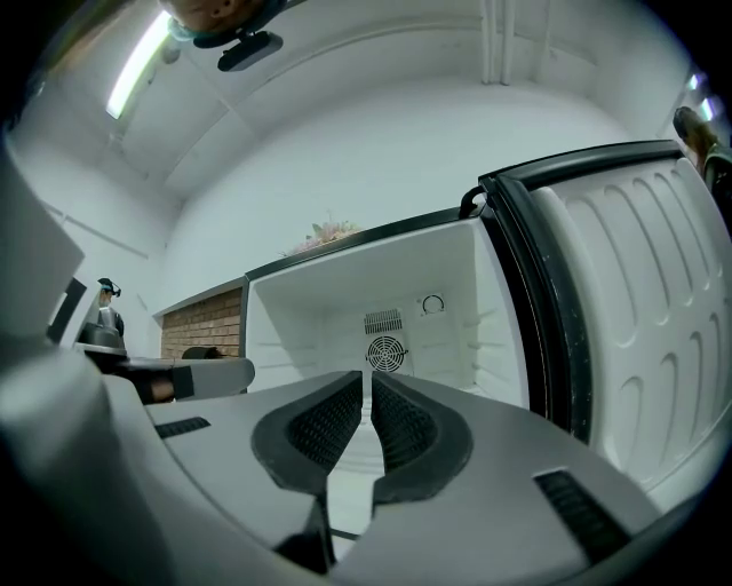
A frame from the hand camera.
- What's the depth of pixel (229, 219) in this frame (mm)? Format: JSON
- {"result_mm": 917}
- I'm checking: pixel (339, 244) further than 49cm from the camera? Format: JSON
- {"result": false}
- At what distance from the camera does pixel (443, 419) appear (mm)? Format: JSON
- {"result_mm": 53}
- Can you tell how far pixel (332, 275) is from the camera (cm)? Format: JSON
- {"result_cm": 27.6}
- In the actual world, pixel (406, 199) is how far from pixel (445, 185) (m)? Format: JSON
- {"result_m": 0.159}
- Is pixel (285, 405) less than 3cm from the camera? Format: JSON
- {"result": false}
